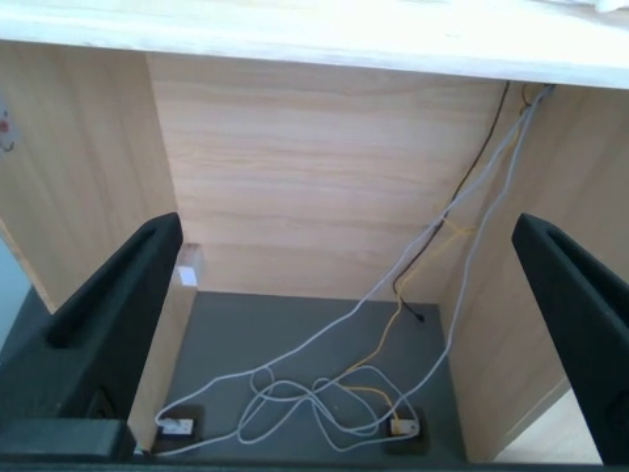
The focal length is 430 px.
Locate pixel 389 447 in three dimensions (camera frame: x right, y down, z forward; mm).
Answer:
(189, 529, 1104)

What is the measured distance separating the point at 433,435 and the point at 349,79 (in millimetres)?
887

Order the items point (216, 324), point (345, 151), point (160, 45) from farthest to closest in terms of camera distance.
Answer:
point (216, 324) > point (345, 151) > point (160, 45)

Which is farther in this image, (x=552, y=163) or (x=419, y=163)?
(x=419, y=163)

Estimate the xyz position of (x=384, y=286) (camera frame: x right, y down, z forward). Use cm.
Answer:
(21.2, 15.2, 133.3)

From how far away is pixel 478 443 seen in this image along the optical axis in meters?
1.047

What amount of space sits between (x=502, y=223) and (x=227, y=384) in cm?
80.2

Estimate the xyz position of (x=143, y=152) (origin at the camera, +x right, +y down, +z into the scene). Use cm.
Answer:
(-33.9, -16.5, 89.5)

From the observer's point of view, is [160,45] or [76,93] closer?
[160,45]

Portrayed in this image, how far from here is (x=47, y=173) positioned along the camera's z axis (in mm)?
582

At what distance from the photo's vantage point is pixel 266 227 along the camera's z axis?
1.181 m

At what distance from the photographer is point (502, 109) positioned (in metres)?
0.915

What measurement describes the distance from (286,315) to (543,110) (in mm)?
856

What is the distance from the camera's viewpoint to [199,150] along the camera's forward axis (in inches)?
39.94

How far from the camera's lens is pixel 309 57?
0.325 meters

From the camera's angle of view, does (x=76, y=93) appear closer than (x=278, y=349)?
Yes

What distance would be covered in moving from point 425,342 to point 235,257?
1.974 ft

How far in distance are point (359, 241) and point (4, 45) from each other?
87.5cm

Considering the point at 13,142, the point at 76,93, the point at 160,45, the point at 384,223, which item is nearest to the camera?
the point at 160,45

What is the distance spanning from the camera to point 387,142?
985mm

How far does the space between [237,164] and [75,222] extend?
448 mm

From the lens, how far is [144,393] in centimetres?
100.3

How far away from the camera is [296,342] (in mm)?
1277
